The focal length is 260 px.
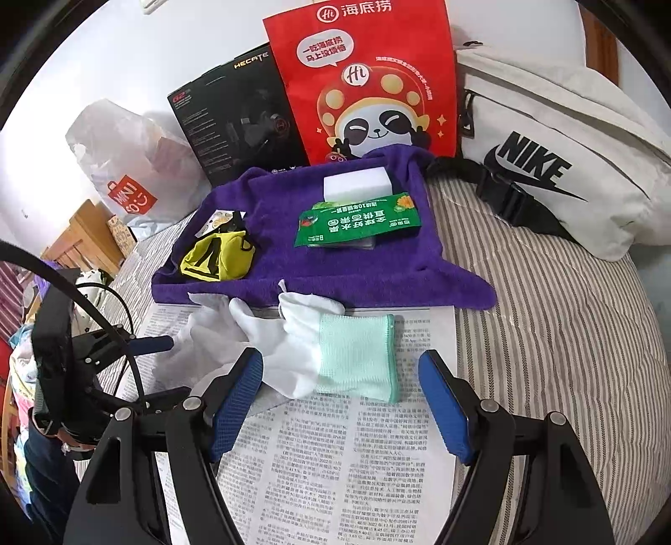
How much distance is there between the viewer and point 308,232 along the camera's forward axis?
0.840 feet

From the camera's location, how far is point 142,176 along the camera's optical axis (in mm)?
319

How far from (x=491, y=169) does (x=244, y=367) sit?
0.33 metres

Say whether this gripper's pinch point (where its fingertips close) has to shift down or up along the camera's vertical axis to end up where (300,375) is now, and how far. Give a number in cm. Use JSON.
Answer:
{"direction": "down", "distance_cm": 3.5}

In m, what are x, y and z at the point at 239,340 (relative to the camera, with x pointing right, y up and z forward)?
(-0.091, -0.051, 0.216)

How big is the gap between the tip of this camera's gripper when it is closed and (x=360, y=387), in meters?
0.06

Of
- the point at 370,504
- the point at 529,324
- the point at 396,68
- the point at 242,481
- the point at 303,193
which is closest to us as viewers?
the point at 370,504

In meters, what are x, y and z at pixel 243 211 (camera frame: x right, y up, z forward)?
(-0.150, 0.113, 0.364)

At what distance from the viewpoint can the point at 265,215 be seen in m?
0.34

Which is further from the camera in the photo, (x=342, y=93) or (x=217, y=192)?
(x=217, y=192)

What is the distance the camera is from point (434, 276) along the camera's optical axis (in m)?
0.19

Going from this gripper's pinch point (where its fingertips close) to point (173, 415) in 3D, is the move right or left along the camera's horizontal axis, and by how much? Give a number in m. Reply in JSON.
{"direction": "left", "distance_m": 0.055}

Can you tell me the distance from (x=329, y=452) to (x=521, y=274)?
0.23 metres

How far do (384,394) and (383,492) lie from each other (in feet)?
0.24

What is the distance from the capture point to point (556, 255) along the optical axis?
0.21 metres

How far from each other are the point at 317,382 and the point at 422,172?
289 mm

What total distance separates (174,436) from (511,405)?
20.2 centimetres

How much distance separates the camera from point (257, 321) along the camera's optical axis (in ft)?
0.67

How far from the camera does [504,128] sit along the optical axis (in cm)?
21.5

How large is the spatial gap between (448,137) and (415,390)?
320 millimetres

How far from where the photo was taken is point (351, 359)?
0.19m

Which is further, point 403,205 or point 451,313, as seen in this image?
point 403,205

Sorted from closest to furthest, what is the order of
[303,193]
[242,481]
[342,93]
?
[242,481]
[342,93]
[303,193]

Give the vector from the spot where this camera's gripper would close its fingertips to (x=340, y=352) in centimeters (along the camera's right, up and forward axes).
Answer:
(-0.1, -1.6, 6.5)

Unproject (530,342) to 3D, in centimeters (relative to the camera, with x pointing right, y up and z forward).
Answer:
(15.8, -4.9, 16.9)

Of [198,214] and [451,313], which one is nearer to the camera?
[451,313]

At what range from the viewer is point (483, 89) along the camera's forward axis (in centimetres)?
21.1
